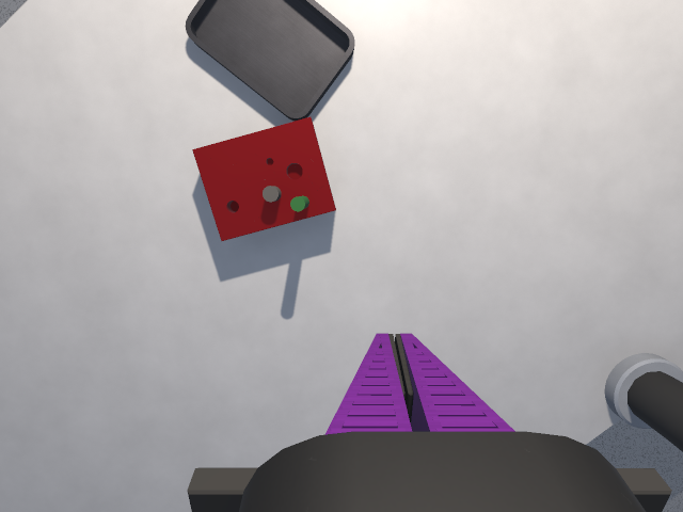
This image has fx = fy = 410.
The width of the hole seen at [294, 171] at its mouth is 1.7 cm.
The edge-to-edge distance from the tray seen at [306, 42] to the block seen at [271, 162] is 0.7 cm.
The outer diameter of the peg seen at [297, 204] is 1.3 cm.
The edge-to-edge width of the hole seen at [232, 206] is 1.2 cm.
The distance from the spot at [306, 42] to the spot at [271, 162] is 13.8 cm.
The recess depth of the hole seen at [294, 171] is 0.9 cm.
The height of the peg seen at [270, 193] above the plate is 2.2 cm.
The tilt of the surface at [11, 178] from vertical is 90°.
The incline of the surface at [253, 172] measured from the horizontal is 0°.
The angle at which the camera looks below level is 81°.
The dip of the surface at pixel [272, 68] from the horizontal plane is 0°.
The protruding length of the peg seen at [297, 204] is 6.1 cm.
